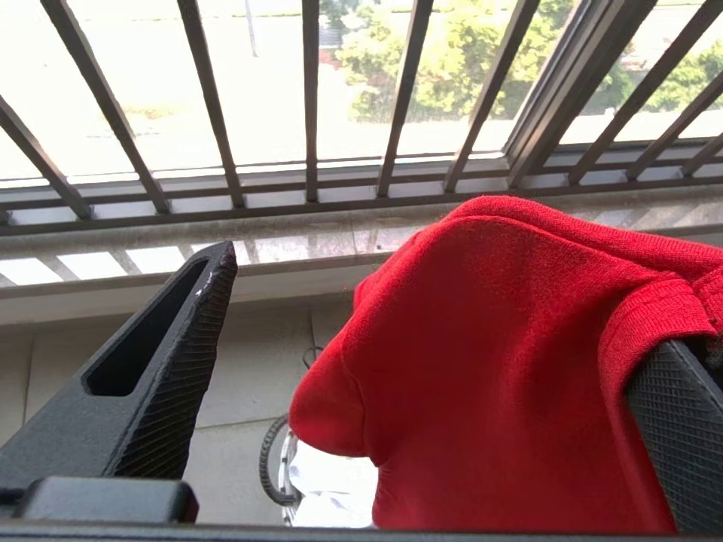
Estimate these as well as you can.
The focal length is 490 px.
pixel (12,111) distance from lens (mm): 660
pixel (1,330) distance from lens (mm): 1108
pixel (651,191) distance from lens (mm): 1051
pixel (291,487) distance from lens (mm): 733
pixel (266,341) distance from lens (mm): 1143
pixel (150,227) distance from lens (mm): 920
